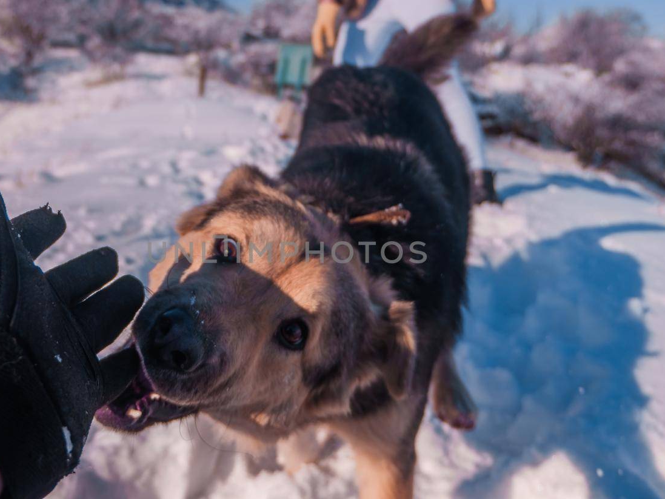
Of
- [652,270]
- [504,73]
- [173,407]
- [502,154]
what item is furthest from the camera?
[504,73]

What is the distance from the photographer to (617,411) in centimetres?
234

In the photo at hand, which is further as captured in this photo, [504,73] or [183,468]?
[504,73]

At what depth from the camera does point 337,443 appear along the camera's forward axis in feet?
7.31

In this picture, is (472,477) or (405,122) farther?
(405,122)

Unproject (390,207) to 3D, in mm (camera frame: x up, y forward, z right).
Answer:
(183, 2030, 247)

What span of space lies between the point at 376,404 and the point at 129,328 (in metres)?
1.02

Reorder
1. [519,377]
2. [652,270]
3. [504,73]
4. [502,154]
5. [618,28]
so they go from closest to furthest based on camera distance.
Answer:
[519,377]
[652,270]
[502,154]
[504,73]
[618,28]

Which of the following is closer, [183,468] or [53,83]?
[183,468]

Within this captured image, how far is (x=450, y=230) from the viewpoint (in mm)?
2228

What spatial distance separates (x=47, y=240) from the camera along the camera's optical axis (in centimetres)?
141

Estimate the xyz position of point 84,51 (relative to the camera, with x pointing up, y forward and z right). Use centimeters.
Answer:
(816, 1777, -1025)

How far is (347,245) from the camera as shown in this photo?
1.75 m

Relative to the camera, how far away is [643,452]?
2.11 metres

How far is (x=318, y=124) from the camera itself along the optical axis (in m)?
2.96

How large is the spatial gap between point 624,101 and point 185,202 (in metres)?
10.4

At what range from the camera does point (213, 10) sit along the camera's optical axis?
43888mm

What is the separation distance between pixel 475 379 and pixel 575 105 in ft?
30.5

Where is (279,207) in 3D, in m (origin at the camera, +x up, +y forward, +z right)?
(0.16, 1.71, -0.20)

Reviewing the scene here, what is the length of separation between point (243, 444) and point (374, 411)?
0.55 metres

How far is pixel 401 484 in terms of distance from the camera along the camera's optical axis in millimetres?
1744

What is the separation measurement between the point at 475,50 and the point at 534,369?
16226mm

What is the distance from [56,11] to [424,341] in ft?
74.3
